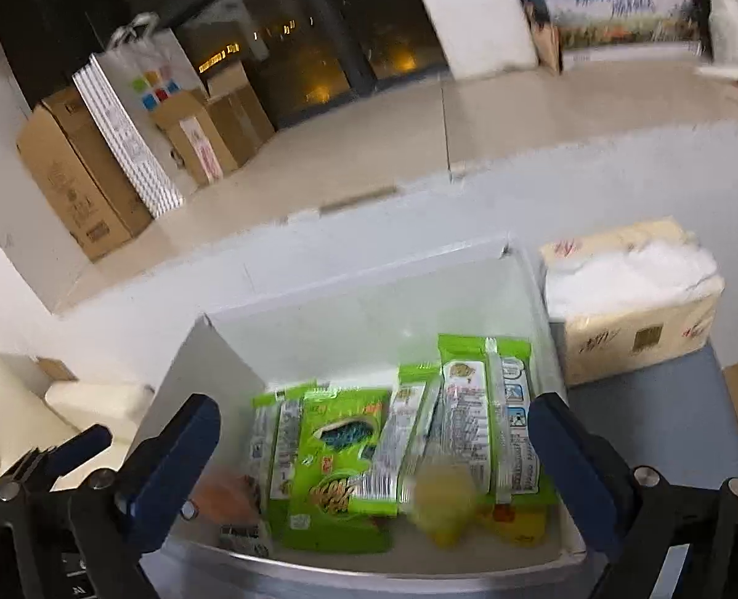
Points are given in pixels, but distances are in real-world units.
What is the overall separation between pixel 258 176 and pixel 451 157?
0.366 meters

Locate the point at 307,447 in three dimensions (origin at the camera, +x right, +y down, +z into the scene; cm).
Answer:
(-5.1, 12.5, 29.9)

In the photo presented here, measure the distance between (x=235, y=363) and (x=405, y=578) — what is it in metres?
0.290

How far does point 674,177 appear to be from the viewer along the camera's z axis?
10.76 inches

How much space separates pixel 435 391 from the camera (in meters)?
0.285

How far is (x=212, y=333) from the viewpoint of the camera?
1.121 feet

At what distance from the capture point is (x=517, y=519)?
19.3 cm

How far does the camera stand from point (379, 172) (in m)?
0.396

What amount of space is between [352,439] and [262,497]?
9.4 centimetres

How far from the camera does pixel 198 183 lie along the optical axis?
29.43 inches

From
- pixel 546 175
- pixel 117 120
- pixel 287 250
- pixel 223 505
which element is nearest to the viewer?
pixel 223 505

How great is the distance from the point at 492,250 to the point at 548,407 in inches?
6.66

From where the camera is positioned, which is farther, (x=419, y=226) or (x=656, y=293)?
(x=419, y=226)

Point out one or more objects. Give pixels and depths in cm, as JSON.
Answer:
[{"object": "green packets", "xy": [340, 455], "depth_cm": 28.4}, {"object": "tissue pack", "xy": [630, 295], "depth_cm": 20.1}, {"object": "blurred yellow jelly cup", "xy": [445, 505], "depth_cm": 20.4}]

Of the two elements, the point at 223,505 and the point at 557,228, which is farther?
the point at 557,228

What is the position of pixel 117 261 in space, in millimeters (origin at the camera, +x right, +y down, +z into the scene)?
(-505, -72, 640)

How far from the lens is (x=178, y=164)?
70.8cm

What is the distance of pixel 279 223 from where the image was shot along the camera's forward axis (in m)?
0.404
